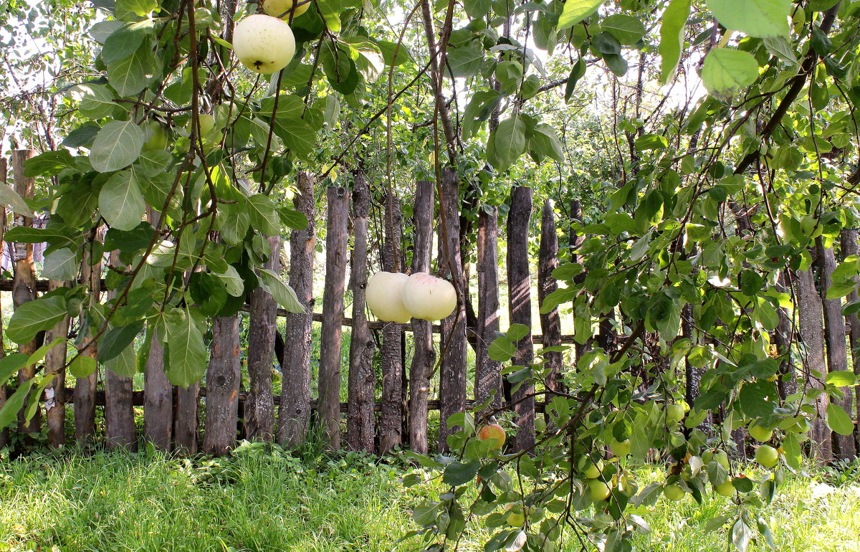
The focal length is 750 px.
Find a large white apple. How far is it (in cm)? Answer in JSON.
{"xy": [263, 43], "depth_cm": 89.3}
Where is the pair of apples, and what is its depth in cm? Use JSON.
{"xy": [409, 297], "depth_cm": 103.0}
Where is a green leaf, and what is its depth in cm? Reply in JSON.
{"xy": [185, 350], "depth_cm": 96.2}
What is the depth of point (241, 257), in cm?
110.7
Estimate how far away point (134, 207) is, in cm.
90.0
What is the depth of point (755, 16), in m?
0.508
